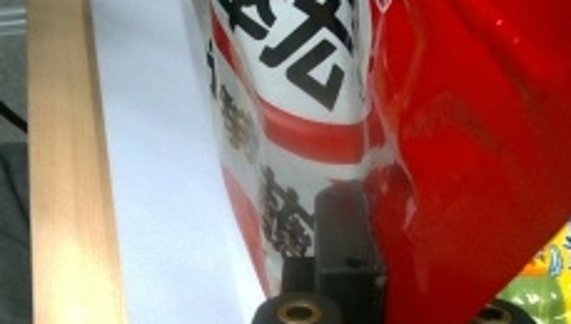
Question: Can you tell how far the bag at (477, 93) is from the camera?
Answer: 6.0 centimetres

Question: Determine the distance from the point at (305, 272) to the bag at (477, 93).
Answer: 4.2 centimetres

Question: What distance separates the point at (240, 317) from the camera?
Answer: 27.2 centimetres

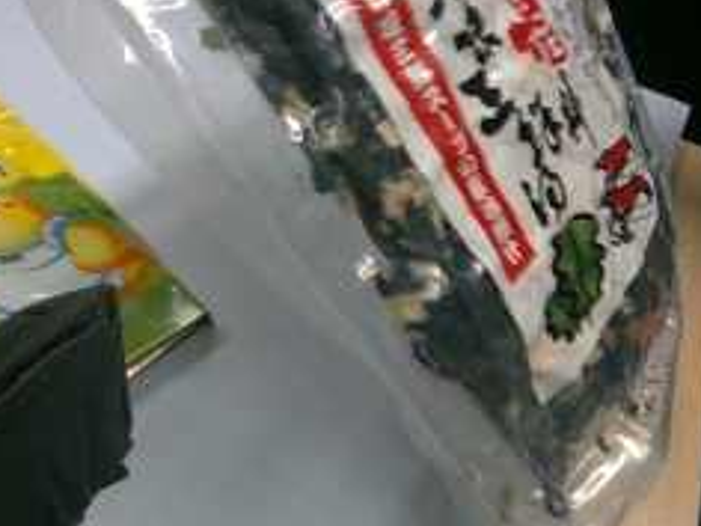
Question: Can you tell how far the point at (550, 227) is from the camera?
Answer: 15.9 centimetres

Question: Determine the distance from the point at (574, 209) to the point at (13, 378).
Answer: 13.8 centimetres

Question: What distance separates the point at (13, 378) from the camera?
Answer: 6.8 centimetres

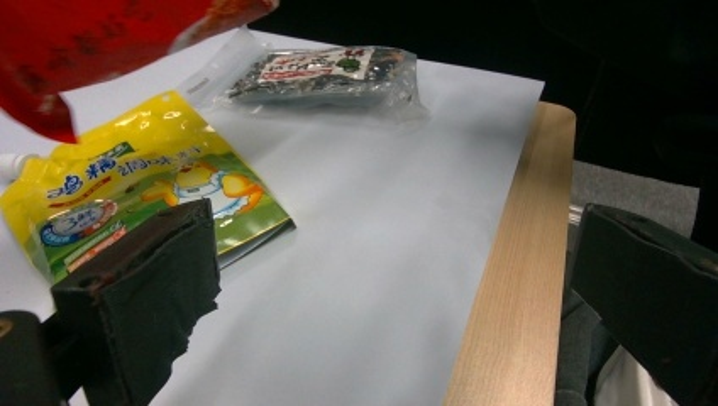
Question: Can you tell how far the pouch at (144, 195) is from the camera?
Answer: 23.7 centimetres

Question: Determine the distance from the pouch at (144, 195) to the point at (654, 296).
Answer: 25.8 centimetres

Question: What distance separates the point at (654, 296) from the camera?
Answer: 6.9 centimetres

